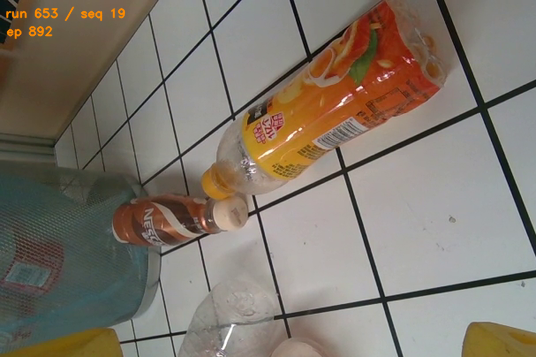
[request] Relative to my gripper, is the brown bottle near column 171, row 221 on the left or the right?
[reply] left
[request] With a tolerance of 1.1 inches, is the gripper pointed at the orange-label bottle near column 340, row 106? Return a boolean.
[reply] false
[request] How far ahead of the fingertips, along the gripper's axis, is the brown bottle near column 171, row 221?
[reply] 9.3 inches
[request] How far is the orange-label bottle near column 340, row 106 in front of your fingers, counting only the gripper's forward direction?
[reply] 5.7 inches
